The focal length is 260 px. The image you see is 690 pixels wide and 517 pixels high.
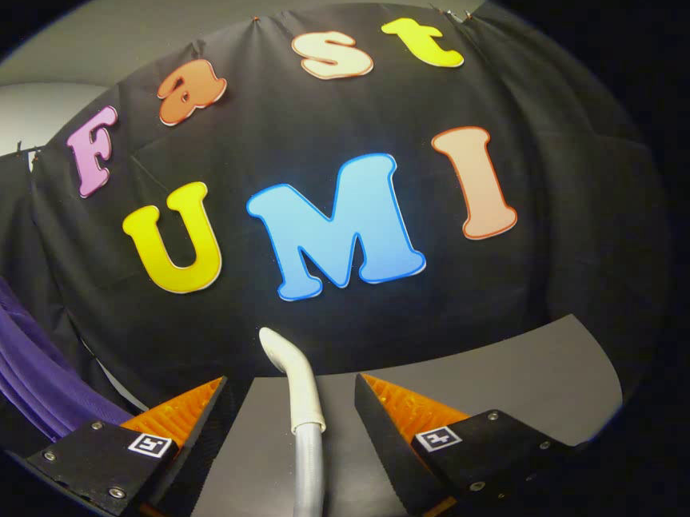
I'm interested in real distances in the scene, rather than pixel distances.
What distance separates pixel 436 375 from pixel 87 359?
3.607 feet

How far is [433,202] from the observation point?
522 millimetres

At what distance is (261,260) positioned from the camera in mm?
592

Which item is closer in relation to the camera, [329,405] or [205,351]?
[329,405]

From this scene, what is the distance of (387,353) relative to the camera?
629mm

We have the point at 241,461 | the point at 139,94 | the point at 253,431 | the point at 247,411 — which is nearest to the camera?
the point at 241,461

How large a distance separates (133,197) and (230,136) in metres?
0.358

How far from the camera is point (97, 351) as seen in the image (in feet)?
1.811

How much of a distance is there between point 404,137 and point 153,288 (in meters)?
0.793

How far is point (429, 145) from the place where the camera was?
19.23 inches

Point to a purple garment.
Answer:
(9,346)

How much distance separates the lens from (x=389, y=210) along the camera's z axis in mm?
535

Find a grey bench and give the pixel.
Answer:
(512, 370)

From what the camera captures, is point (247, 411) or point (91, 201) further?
point (91, 201)

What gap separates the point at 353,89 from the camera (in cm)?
46.9

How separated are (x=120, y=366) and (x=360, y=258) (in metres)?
0.889

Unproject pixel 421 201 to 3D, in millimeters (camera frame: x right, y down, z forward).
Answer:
(165, -135, 525)

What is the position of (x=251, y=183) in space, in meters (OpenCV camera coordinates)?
(-0.204, -0.199, 0.544)

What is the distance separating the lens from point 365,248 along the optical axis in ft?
1.842
